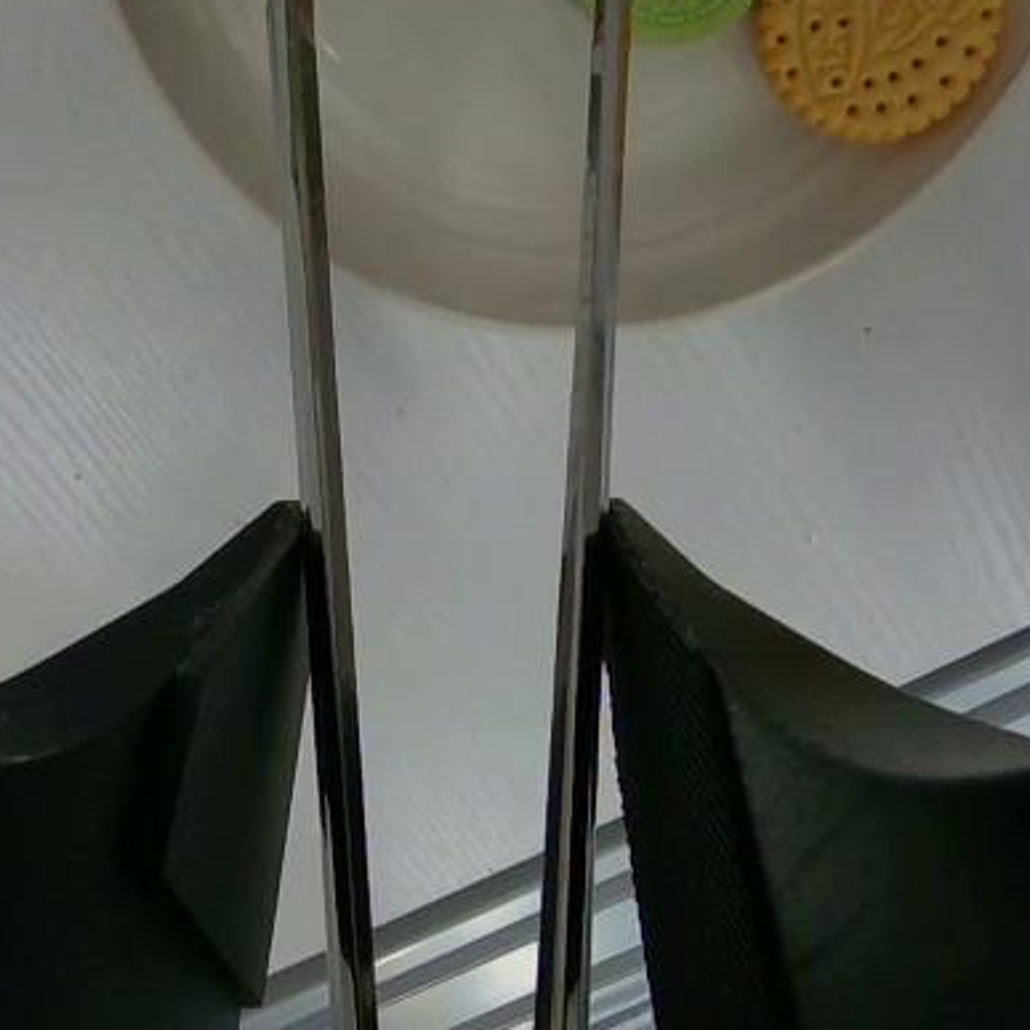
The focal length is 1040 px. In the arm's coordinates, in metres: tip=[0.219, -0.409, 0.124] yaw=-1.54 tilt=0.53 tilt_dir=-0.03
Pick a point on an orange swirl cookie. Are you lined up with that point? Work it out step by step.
Orange swirl cookie: pixel (882, 6)
Spot straight below the gripper: (438, 322)
Offset right in the picture ≈ 0.089 m
Offset up in the picture ≈ 0.070 m
Picture right, in the arm's axes = (cos(yaw), sin(yaw)) = (cos(-1.54), sin(-1.54)) = (0.031, -1.000)
Picture up, in the arm's axes = (-sin(yaw), cos(yaw)) = (1.000, 0.031)
Move = offset right × picture right + offset up × picture up = 0.089 × (0.031, -1.000) + 0.070 × (1.000, 0.031) = (0.073, -0.087) m
Goal = tip + move = (0.219, -0.409) + (0.073, -0.087) = (0.292, -0.496) m
Length of the move = √(0.073² + (-0.087)²) = 0.114 m
Lined up (within 0.02 m)? 0.114 ≥ 0.02, so no
